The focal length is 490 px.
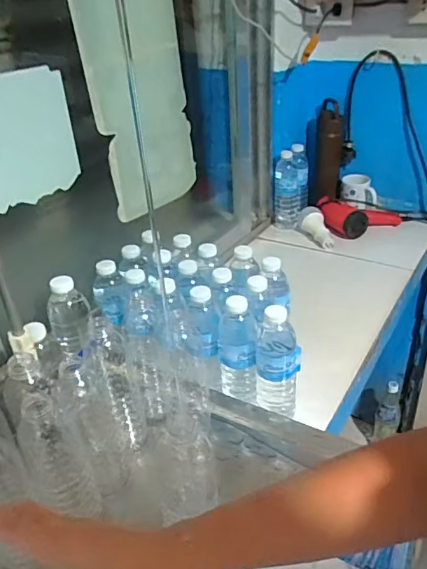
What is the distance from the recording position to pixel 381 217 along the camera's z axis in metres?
1.324

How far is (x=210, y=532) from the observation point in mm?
361

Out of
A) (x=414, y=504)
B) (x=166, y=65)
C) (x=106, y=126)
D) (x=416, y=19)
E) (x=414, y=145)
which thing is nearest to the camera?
(x=414, y=504)

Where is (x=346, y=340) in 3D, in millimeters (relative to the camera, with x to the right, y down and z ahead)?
(348, 147, 1263)

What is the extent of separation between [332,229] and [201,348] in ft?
2.140

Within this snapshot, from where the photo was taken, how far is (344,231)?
49.71 inches

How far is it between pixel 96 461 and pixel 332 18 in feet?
3.604

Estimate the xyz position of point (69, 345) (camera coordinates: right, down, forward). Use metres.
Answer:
(-0.220, 0.094, 0.759)

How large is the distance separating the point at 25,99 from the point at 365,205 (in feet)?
2.986

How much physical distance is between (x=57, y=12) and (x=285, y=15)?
1.659 ft

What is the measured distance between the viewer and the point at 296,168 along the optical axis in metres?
1.287

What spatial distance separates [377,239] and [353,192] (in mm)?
164

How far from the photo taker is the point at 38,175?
0.740 meters

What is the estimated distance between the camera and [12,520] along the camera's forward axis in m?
0.359

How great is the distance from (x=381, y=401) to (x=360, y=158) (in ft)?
2.731

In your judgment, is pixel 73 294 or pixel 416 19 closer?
pixel 73 294

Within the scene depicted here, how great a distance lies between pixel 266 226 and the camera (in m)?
1.363

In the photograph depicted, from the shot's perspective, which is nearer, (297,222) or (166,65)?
(166,65)

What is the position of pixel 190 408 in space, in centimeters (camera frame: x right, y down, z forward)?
(-3.5, 19.2, 75.4)

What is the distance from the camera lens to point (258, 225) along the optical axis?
136.1cm

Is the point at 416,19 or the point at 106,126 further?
the point at 416,19

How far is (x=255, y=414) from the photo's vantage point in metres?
0.730

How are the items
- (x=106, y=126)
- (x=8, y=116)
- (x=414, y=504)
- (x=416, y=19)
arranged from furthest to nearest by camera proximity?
(x=416, y=19), (x=106, y=126), (x=8, y=116), (x=414, y=504)
